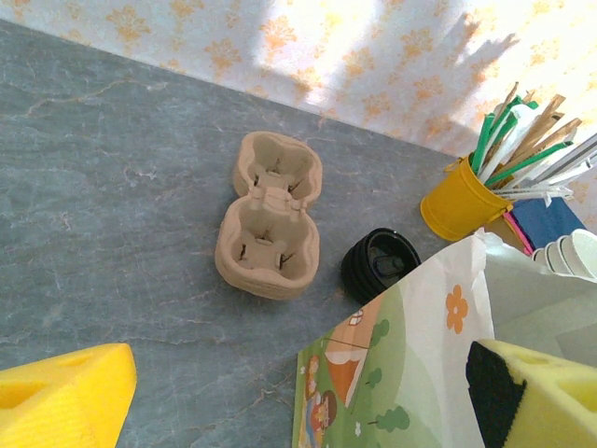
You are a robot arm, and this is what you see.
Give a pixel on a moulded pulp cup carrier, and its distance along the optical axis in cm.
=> [270, 218], 41.3 centimetres
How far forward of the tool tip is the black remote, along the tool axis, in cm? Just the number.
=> Not in this picture
